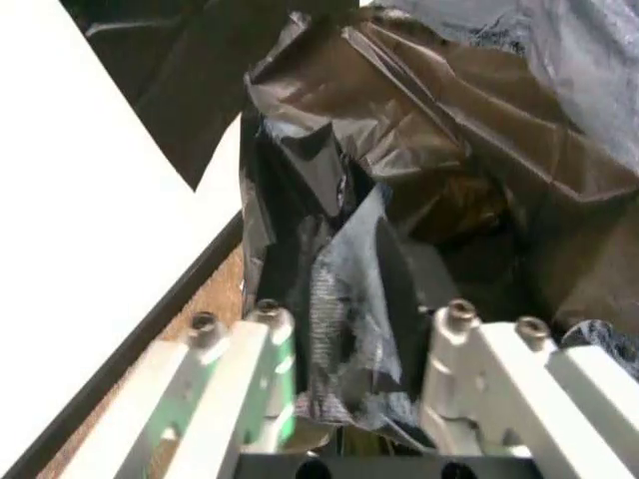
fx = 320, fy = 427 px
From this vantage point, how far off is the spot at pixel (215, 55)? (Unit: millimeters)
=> 348 mm
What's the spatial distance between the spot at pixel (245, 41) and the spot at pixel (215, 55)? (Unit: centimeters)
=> 4.0 cm
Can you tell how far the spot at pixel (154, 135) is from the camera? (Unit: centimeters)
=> 33.1 cm
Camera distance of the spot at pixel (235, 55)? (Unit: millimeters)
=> 367 mm
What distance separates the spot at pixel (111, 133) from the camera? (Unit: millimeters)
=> 333 mm
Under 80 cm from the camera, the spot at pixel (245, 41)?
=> yes
